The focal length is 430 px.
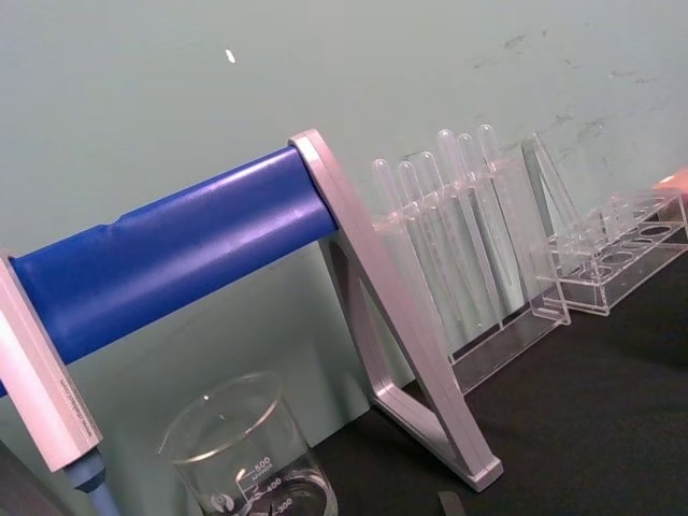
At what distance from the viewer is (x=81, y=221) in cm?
33.9

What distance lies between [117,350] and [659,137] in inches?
29.17

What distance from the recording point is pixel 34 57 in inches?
11.80

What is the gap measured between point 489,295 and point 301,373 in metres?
0.23

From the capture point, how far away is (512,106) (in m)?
0.49

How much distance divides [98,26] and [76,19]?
0.01m

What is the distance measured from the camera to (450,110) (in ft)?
1.52

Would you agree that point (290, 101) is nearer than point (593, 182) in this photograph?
Yes

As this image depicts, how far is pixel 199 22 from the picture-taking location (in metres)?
0.35

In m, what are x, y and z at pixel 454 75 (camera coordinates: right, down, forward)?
(0.118, -0.192, 0.460)

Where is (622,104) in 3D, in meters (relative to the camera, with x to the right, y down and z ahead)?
(0.379, -0.201, 0.573)

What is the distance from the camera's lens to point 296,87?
0.39 m

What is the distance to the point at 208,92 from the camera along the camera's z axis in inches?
14.23

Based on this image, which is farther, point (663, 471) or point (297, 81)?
point (297, 81)

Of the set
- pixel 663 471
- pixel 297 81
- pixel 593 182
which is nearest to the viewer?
pixel 663 471

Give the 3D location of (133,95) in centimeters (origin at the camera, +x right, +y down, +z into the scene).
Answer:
(-16.8, -12.4, 33.3)

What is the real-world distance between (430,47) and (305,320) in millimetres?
311

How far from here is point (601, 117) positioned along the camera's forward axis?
22.10 inches

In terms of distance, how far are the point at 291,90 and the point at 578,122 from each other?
1.260ft

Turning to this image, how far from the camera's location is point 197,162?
1.208 feet

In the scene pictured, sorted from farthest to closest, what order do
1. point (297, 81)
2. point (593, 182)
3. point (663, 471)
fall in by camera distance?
1. point (593, 182)
2. point (297, 81)
3. point (663, 471)

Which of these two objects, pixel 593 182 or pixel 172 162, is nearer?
pixel 172 162

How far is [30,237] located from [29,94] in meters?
0.11
